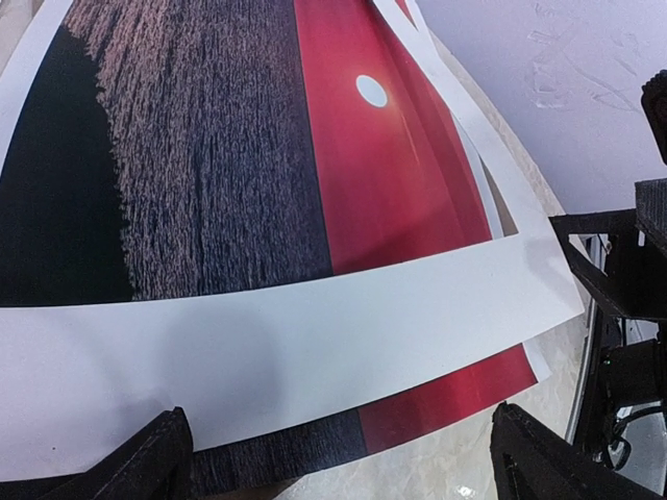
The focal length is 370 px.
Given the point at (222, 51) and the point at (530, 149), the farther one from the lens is the point at (530, 149).
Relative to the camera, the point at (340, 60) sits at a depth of 0.212 metres.
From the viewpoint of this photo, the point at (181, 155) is 0.134 metres away.
